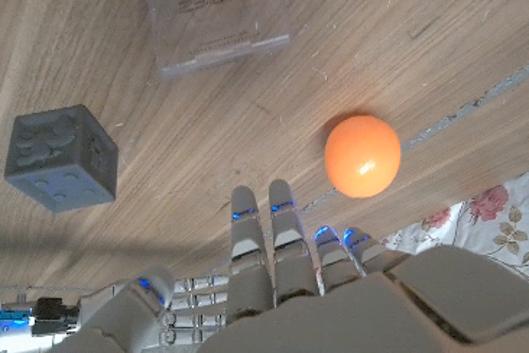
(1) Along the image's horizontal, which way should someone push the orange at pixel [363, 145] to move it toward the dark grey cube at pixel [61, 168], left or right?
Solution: Left.
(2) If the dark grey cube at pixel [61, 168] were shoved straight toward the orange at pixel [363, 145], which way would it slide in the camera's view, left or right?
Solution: Right.
